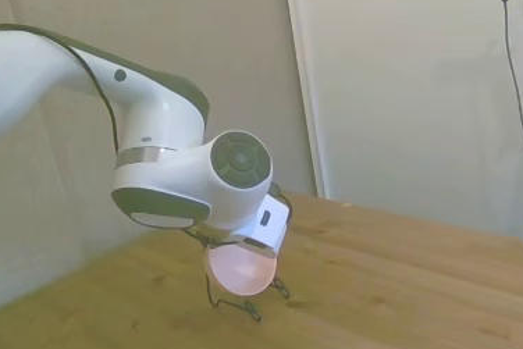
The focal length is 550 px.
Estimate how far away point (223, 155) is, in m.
0.595
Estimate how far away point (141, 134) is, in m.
0.620
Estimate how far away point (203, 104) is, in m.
0.676
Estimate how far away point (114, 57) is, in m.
0.599
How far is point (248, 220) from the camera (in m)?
0.694
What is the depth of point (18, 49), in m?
0.491
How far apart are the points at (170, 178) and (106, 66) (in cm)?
13.8
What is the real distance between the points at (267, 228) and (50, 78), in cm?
33.1
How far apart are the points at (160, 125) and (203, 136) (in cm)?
6.0
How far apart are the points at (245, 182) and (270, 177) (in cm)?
3.6
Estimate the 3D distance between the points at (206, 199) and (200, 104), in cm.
12.5
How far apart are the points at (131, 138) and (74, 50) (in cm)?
11.7
